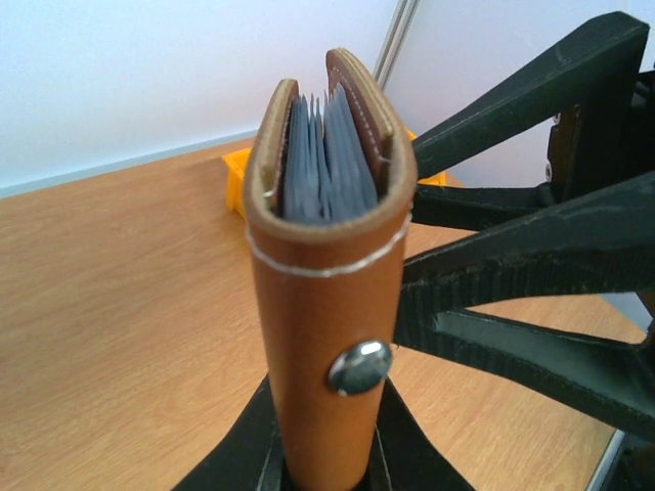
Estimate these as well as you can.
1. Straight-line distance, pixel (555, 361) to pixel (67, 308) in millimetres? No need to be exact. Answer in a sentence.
It comes to 491 mm.
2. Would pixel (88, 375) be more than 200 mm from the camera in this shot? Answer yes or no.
yes
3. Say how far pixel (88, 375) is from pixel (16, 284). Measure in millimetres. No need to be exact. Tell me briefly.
About 144 mm apart.
